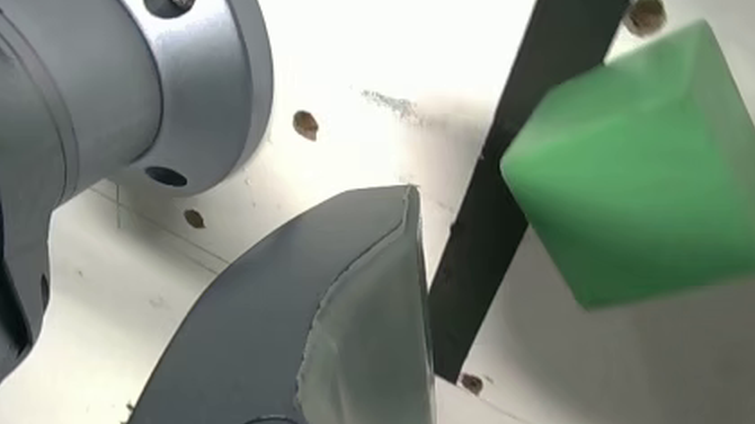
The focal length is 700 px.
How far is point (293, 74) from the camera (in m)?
0.201
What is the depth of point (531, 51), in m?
0.168
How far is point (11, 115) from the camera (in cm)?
15.3
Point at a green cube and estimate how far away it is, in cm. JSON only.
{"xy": [639, 171], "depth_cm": 13.1}
